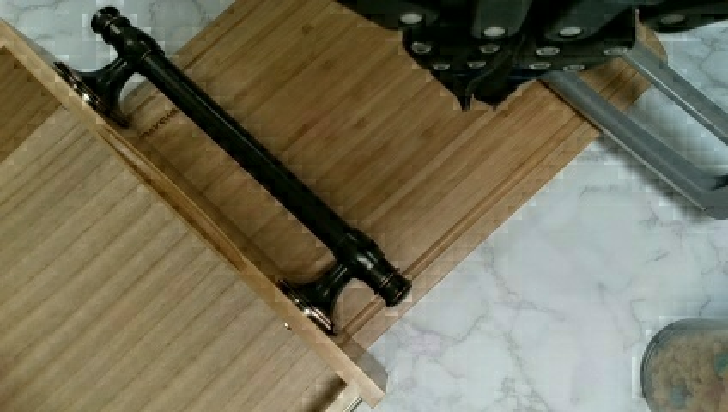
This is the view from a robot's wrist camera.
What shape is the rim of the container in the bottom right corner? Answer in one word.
Round

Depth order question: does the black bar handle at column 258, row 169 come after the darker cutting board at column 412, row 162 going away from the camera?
Nope

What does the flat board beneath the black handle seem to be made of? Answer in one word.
Wood

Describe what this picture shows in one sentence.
A wooden box or drawer with a black bar handle sits over a wooden board on a white marbled surface, with part of a black gripper at the top and a container in the bottom right corner.

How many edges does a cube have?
A cube has 12 edges.

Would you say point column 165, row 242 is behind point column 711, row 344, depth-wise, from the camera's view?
Yep

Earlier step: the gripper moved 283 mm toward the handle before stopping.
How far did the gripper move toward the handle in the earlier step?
The gripper moved 283 mm toward the handle.

